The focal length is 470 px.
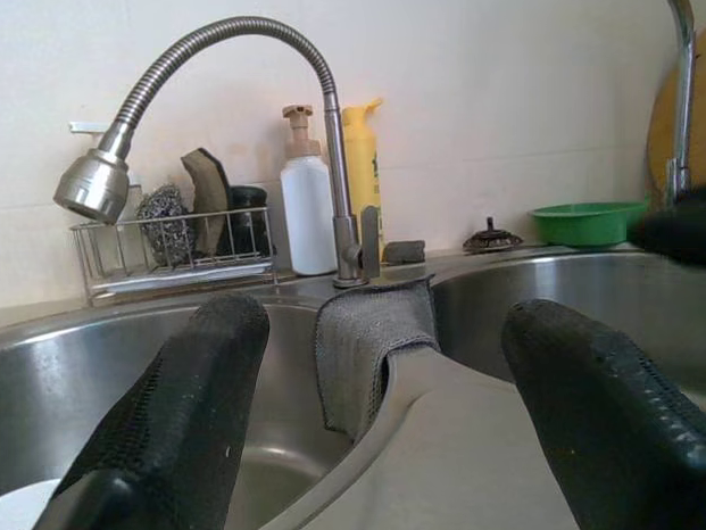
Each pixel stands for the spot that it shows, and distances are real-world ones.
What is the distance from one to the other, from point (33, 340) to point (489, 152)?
569mm

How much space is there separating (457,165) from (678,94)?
28.5 centimetres

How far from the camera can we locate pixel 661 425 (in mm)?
60

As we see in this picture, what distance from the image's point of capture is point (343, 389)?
0.393 m

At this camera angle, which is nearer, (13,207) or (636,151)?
(13,207)

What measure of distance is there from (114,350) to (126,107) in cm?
25.1

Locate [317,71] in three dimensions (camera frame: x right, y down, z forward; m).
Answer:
(-0.034, -0.188, 0.448)

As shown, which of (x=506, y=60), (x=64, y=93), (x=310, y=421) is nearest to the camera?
(x=310, y=421)

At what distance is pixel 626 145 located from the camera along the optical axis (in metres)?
0.679

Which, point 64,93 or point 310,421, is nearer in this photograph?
point 310,421

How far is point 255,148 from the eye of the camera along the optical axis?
1.868 feet

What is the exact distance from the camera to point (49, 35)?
19.99 inches

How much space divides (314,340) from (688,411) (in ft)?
1.247

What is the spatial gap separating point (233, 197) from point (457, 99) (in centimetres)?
32.0

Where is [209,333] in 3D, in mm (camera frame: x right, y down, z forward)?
(-24, 12, 78)

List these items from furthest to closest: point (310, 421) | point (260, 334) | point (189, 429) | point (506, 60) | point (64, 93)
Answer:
point (506, 60), point (64, 93), point (310, 421), point (260, 334), point (189, 429)

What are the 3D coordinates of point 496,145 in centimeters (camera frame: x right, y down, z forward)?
(19.7, -16.5, 63.3)

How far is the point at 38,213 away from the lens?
0.530 m

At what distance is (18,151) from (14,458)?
327 millimetres

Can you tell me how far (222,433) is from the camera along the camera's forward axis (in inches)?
2.87

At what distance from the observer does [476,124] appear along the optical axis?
0.622 metres

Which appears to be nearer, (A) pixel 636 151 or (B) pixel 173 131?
(B) pixel 173 131

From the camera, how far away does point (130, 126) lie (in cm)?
32.3
